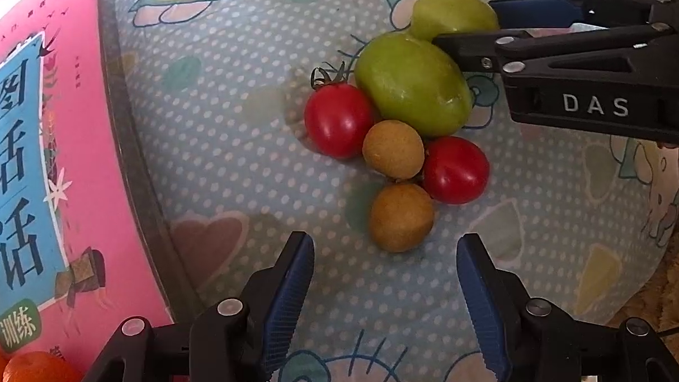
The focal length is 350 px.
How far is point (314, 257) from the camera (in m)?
0.129
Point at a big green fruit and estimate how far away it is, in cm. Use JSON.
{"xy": [415, 85], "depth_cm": 13.8}
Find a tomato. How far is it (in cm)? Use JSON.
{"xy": [456, 168], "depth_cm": 13.7}
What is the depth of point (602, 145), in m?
0.164
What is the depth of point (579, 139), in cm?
16.5
